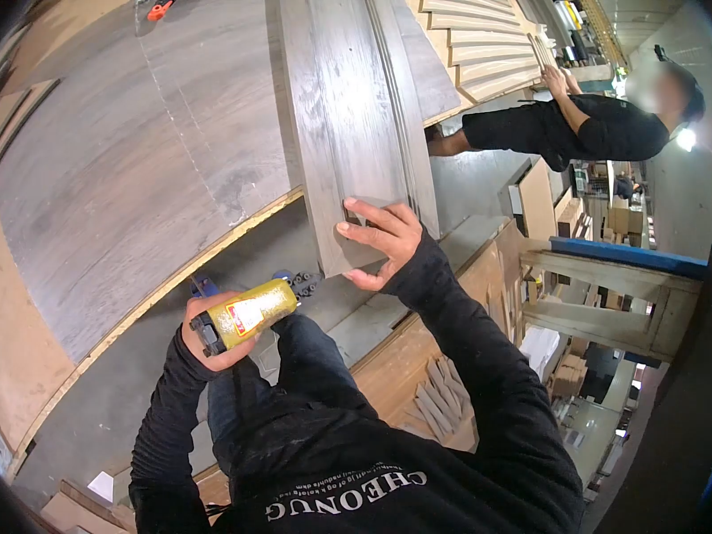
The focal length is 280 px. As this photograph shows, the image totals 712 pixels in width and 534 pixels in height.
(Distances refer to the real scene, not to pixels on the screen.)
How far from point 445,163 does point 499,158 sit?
73.2 centimetres

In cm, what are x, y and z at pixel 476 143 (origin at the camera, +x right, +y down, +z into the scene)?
(50.3, -51.4, 98.4)

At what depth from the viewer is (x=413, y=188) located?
14.51 inches

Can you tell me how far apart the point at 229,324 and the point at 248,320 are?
18 millimetres

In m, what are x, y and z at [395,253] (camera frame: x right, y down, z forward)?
(0.045, -0.015, 0.310)

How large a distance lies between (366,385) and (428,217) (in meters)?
0.88

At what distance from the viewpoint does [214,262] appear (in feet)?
3.19

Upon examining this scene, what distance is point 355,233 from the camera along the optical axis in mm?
308

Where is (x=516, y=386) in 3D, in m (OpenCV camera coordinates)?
(0.198, 0.150, 0.274)

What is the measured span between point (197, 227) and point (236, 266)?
805 mm

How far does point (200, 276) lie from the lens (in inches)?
37.10

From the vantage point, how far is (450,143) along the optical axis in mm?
1072

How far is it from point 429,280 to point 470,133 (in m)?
0.93

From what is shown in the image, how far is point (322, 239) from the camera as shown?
0.30 m

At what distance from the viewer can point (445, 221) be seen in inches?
67.71

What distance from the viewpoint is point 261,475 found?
286 millimetres

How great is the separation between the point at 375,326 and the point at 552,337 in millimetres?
2873

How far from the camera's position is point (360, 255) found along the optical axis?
1.084ft
